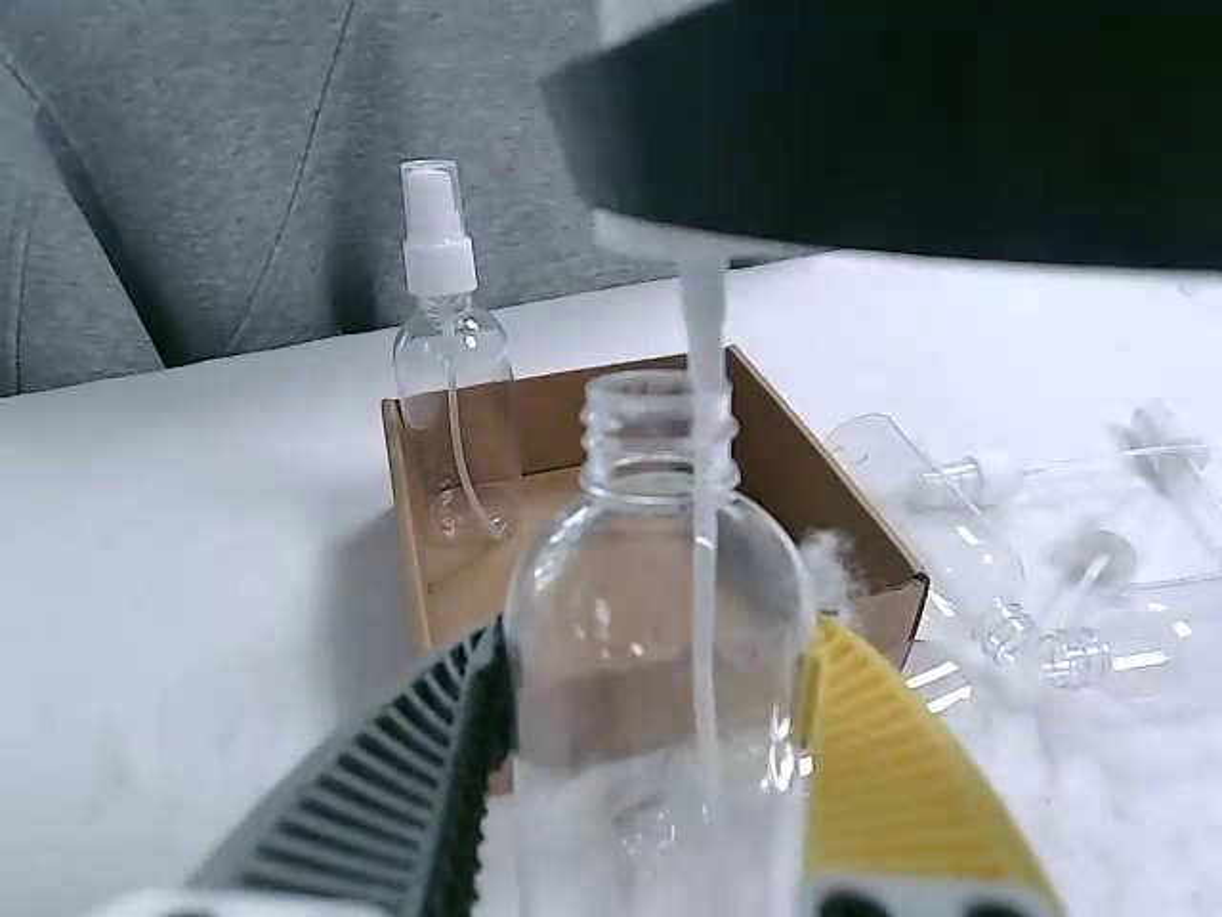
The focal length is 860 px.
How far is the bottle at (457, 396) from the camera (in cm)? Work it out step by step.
Real size ≈ 15.9 cm
Edges: (423, 161), (478, 541)
Apparent size = √((478 − 423)² + (541 − 161)²) = 384 px
Depth = focal length × real size / apparent size = 860 × 15.9 / 384 = 35.6 cm
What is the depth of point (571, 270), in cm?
56.7
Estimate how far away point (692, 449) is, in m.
0.107
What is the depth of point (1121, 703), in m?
0.287
